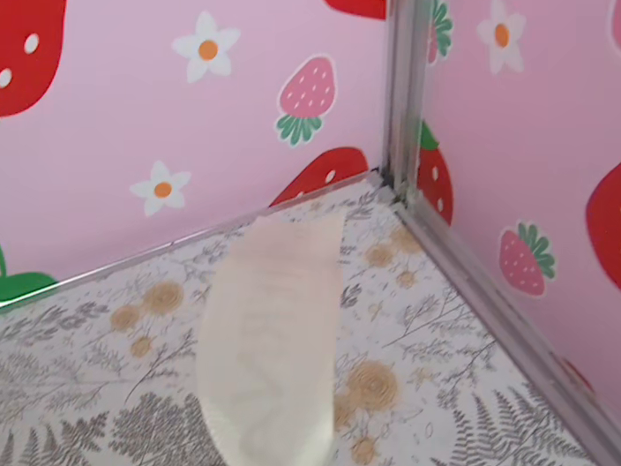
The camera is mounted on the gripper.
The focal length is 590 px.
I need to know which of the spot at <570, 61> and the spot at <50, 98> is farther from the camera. spot at <50, 98>
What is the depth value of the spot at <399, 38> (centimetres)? 61.0
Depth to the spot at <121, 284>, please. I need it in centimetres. 60.0
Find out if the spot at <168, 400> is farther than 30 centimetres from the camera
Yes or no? Yes
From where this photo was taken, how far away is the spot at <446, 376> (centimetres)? 51.7
